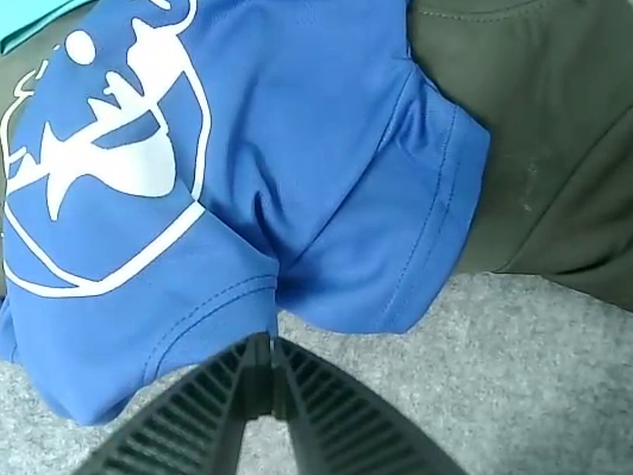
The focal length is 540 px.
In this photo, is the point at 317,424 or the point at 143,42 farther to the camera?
the point at 143,42

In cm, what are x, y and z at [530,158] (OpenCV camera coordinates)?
(8.9, -3.3, 22.9)

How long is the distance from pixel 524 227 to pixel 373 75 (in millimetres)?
89

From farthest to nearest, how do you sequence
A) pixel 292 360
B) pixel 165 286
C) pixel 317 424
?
1. pixel 165 286
2. pixel 292 360
3. pixel 317 424

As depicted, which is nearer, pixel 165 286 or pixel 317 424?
pixel 317 424

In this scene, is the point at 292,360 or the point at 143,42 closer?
the point at 292,360

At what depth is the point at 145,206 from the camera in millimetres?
197

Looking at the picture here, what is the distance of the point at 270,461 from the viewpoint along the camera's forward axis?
0.877ft

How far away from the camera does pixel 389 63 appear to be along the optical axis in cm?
22.1

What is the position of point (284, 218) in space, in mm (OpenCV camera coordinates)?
(-13, -8, 221)

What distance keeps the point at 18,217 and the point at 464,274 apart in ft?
0.620

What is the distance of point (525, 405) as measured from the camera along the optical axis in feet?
0.800

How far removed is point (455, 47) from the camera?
0.762ft

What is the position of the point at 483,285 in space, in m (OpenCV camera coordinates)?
(0.076, 0.022, 0.247)

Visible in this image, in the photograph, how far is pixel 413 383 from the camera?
25.3cm

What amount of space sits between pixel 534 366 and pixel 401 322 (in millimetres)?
64

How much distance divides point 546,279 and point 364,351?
8.8 cm

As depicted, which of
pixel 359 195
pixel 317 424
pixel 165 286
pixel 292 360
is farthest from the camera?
pixel 359 195

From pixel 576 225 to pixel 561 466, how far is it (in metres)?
0.108

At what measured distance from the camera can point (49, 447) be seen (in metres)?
0.290

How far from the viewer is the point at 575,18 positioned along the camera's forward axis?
0.751 ft

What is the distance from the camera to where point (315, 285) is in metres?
0.236

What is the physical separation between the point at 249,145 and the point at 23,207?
8.9cm
